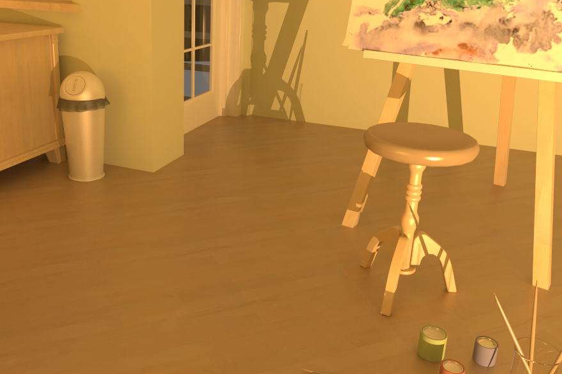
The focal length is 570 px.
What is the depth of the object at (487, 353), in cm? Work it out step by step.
Edges: (485, 336), (485, 366)
Physical size ≈ 8.6 cm
Size in the image = 366 - 336 = 30 px
Depth = focal length × physical size / size in the image = 570 × 8.6 / 30 = 163.4 cm
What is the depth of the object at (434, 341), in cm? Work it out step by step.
Edges: (432, 325), (432, 361)
Physical size ≈ 10.2 cm
Size in the image = 361 - 325 = 36 px
Depth = focal length × physical size / size in the image = 570 × 10.2 / 36 = 161.5 cm
